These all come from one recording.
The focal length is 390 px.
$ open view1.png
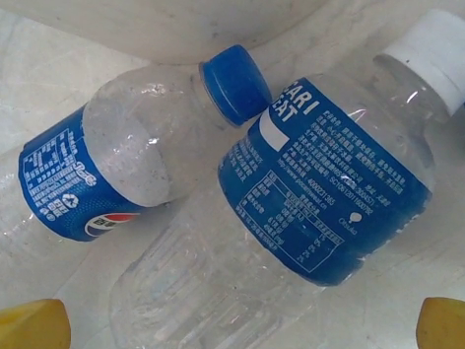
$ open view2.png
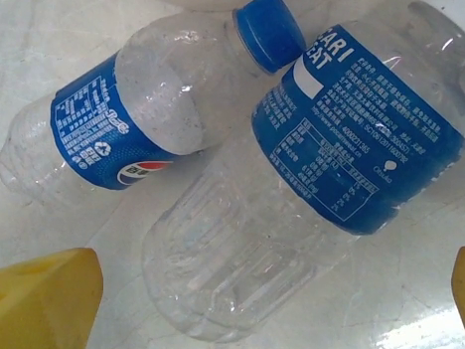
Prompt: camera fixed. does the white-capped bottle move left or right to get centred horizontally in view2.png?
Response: Left.

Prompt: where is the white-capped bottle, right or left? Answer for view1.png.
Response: Right.

